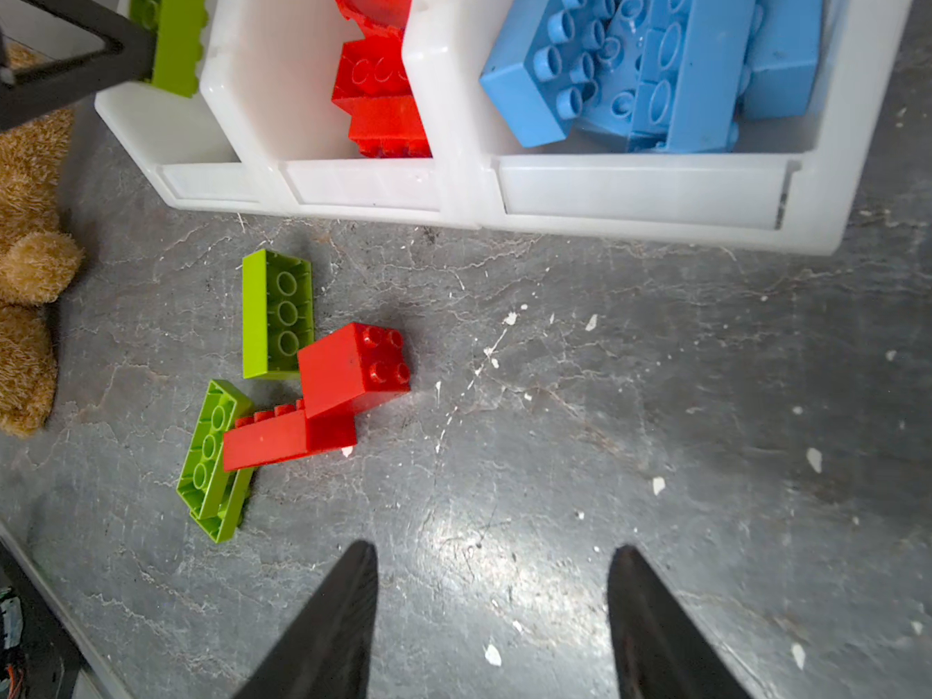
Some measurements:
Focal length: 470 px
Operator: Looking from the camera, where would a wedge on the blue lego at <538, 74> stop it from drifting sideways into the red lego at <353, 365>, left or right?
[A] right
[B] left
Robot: B
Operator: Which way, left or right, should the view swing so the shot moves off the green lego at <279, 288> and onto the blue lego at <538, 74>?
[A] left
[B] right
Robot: B
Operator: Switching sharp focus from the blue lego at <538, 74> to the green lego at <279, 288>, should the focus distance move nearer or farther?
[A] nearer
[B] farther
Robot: B
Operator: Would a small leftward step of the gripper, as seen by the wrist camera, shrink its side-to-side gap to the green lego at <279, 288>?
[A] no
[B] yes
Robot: B
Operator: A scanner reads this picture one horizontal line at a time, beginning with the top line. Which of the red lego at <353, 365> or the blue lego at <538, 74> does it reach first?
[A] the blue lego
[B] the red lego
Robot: A
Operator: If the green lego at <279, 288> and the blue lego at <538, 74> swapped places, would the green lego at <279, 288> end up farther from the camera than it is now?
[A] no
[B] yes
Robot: A
